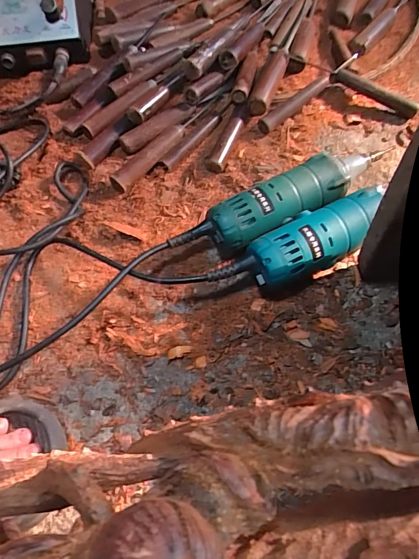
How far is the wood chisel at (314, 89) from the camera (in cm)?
50.7
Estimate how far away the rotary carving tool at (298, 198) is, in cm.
41.3
